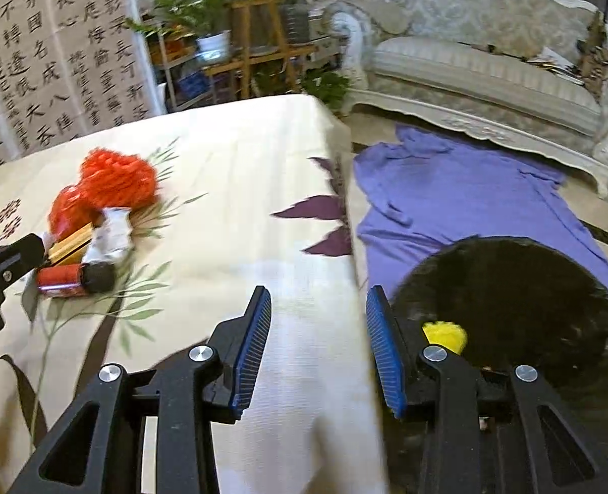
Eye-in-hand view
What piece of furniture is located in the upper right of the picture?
A pale upholstered sofa.
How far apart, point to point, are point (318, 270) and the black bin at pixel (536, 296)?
27.6 cm
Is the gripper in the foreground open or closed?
The gripper is open.
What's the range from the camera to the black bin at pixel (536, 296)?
28.2 cm
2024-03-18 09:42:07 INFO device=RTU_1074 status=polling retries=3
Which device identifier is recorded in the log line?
RTU_1074
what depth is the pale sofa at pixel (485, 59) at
111.8 cm
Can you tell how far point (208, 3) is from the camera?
101.6 cm
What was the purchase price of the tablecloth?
The photo cannot show its price.
